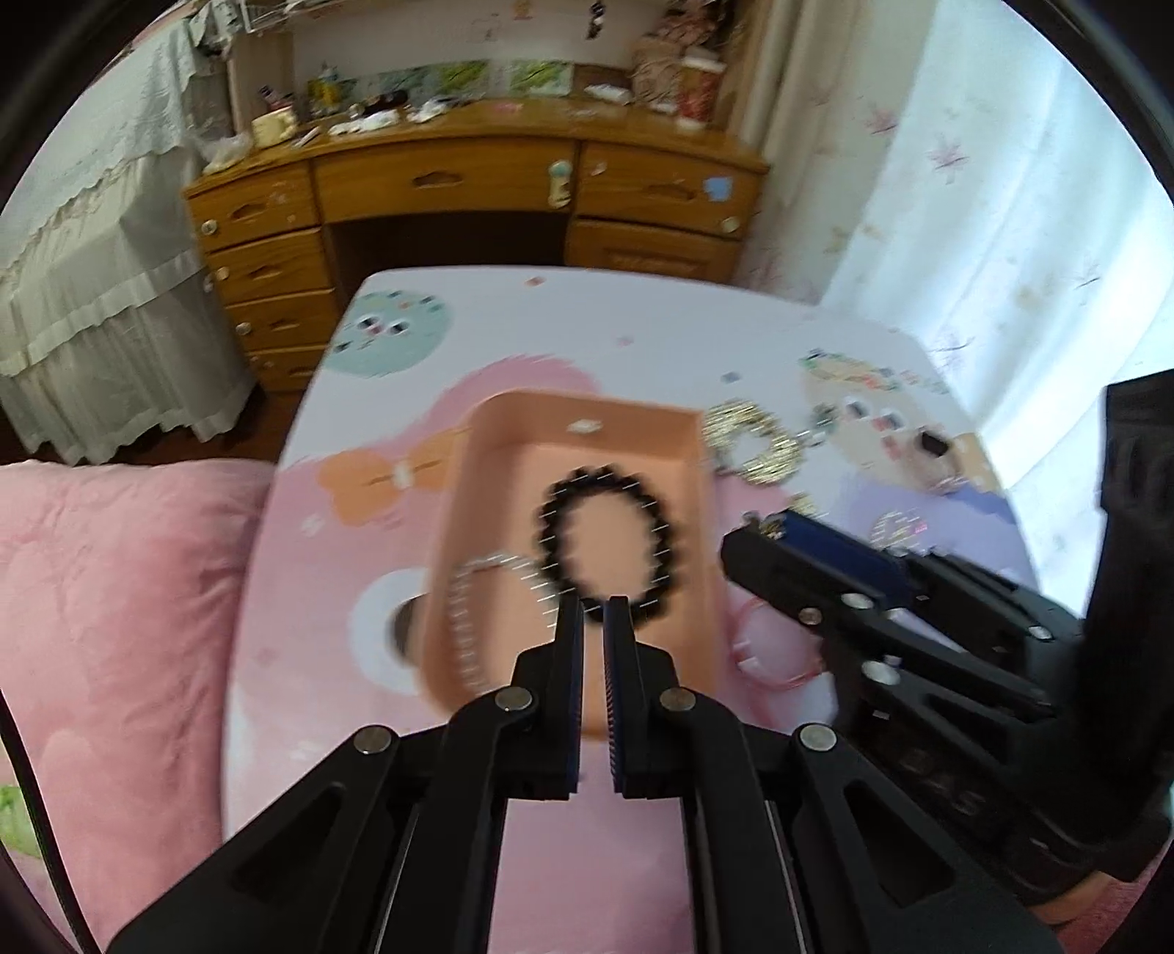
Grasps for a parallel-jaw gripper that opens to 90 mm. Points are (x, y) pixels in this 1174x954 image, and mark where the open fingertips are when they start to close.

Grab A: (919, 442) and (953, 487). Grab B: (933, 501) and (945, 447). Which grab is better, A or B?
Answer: B

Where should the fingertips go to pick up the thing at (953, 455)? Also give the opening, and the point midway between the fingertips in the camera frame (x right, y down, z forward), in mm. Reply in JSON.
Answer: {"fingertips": [[909, 429], [963, 500]], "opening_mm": 84, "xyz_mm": [322, -31, 320]}

